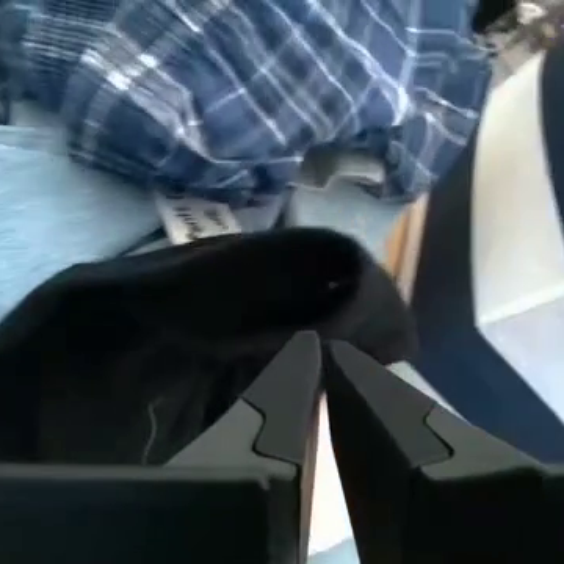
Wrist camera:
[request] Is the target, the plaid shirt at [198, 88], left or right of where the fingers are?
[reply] Left, judging by the image.
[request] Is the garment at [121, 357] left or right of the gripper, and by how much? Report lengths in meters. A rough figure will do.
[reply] Close to 0.06 m to the left.
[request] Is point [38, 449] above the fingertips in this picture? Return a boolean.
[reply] False.
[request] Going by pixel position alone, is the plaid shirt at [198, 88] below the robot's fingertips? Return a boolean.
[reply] False.
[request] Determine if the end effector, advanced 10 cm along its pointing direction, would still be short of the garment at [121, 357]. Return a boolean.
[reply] false
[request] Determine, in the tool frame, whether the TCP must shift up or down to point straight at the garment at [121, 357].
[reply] In the tool frame, pointing straight at the garment at [121, 357] requires the gripper to move down.
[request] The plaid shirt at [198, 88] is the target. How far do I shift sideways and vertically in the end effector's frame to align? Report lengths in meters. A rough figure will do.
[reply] It's 0.03 m to the left and 0.06 m up.
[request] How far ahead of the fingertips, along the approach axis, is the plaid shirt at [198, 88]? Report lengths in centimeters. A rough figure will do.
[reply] 8 cm in the pointing direction.
